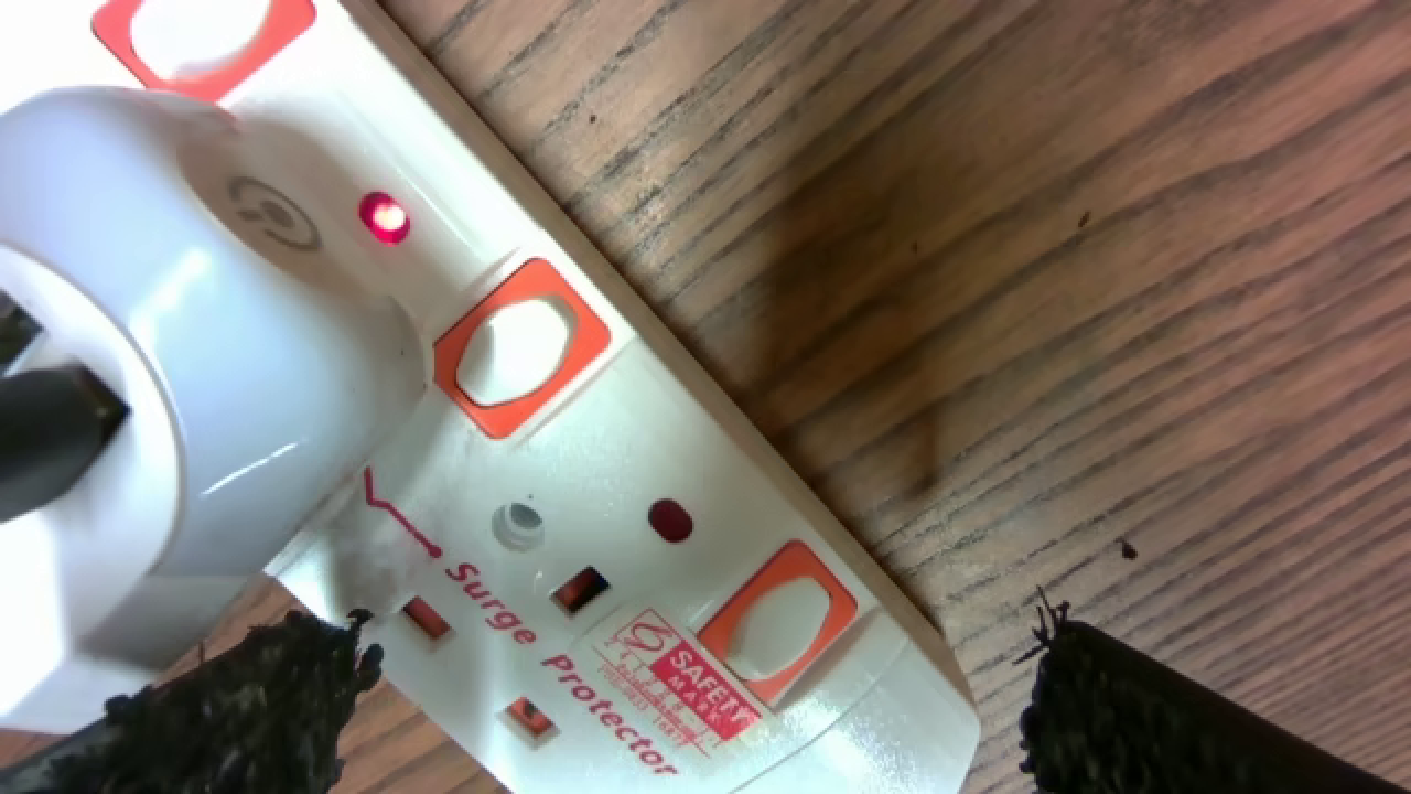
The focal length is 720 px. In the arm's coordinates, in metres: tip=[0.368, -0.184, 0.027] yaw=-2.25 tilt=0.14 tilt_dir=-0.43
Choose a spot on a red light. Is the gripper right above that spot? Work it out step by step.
Red light: at (389, 217)
Where the gripper would land: (700, 617)
Error right in the picture ~ -0.040 m
Error up in the picture ~ 0.056 m
Picture right, in the arm's axes = (cos(yaw), sin(yaw)) = (cos(-2.25), sin(-2.25)) = (-0.628, -0.778)
Picture up, in the arm's axes = (-sin(yaw), cos(yaw)) = (0.778, -0.628)
Move = error right * picture right + error up * picture up = -0.040 * (-0.628, -0.778) + 0.056 * (0.778, -0.628) = (0.069, -0.004) m
Target = tip + move = (0.368, -0.184) + (0.069, -0.004) = (0.437, -0.188) m
Distance to move = sqrt(0.069**2 + (-0.004)**2) = 0.069 m
Lined up (within 0.02 m)? 0.069 >= 0.02, so no
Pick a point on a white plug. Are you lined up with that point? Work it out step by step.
White plug: at (179, 378)
Where the gripper would land: (700, 617)
Error right in the picture ~ -0.044 m
Error up in the picture ~ 0.044 m
Picture right, in the arm's axes = (cos(yaw), sin(yaw)) = (cos(-2.25), sin(-2.25)) = (-0.628, -0.778)
Picture up, in the arm's axes = (-sin(yaw), cos(yaw)) = (0.778, -0.628)
Move = error right * picture right + error up * picture up = -0.044 * (-0.628, -0.778) + 0.044 * (0.778, -0.628) = (0.062, 0.007) m
Target = tip + move = (0.368, -0.184) + (0.062, 0.007) = (0.430, -0.177) m
Distance to move = sqrt(0.062**2 + 0.007**2) = 0.062 m
Lined up (within 0.02 m)? 0.062 >= 0.02, so no
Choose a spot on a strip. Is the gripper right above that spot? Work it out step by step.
Strip: at (660, 550)
Where the gripper would land: (700, 617)
Error right in the picture ~ -0.006 m
Error up in the picture ~ 0.011 m
Picture right, in the arm's axes = (cos(yaw), sin(yaw)) = (cos(-2.25), sin(-2.25)) = (-0.628, -0.778)
Picture up, in the arm's axes = (-sin(yaw), cos(yaw)) = (0.778, -0.628)
Move = error right * picture right + error up * picture up = -0.006 * (-0.628, -0.778) + 0.011 * (0.778, -0.628) = (0.012, -0.002) m
Target = tip + move = (0.368, -0.184) + (0.012, -0.002) = (0.380, -0.186) m
Distance to move = sqrt(0.012**2 + (-0.002)**2) = 0.012 m
Lined up (within 0.02 m)? 0.012 < 0.02, so yes
